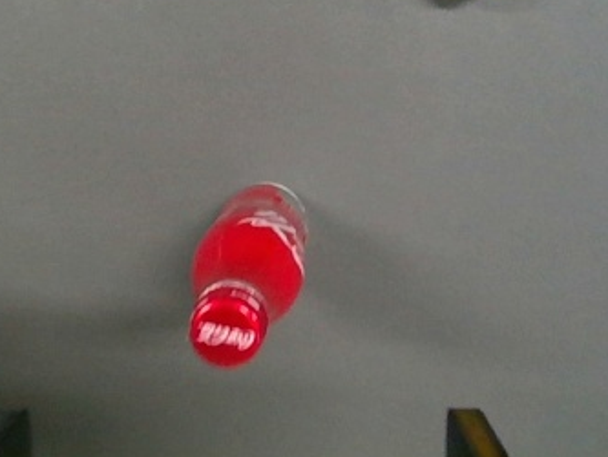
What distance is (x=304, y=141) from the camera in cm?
42.1

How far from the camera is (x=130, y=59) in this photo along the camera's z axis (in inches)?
16.15

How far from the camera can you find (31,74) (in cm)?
41.2

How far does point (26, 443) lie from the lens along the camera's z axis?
0.490ft

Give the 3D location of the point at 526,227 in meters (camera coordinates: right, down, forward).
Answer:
(0.135, -0.001, 0.433)

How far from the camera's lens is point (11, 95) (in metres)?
0.414

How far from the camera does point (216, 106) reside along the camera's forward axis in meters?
0.417

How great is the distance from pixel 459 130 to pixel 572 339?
5.88 inches

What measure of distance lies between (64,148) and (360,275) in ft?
0.646

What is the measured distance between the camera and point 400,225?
0.433 metres

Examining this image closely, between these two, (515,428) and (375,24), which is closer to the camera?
(375,24)

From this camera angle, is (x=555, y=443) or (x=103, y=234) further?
(x=555, y=443)

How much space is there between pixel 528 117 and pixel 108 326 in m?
0.288

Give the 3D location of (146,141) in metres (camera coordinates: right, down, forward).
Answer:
(-0.095, -0.053, 0.421)

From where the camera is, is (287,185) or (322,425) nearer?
(287,185)

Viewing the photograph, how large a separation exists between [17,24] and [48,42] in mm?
21

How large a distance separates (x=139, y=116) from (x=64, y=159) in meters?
0.054

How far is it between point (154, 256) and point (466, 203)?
194 mm

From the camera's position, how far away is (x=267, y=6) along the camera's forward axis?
0.405 m

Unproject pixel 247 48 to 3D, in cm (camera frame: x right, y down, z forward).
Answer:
(-3.4, -10.7, 41.0)

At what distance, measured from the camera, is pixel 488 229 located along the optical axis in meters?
0.434
